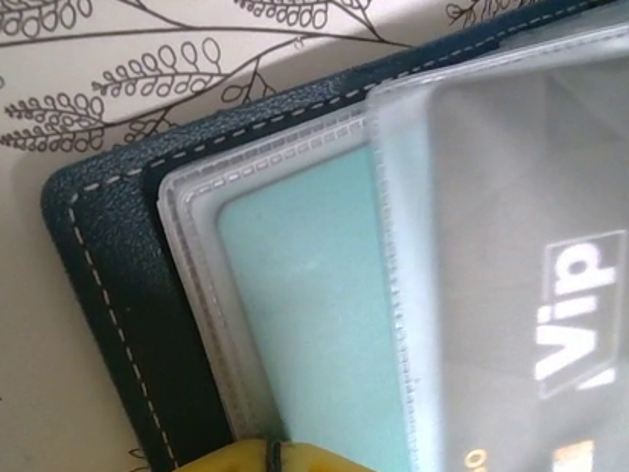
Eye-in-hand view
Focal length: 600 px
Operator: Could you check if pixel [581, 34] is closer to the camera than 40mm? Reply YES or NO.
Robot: NO
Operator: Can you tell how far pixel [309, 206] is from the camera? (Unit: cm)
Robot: 8.4
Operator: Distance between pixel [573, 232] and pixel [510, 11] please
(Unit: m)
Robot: 0.039
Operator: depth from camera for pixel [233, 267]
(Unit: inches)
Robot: 3.1
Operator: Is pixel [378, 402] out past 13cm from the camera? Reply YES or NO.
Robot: NO
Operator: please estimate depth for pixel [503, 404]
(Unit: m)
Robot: 0.109
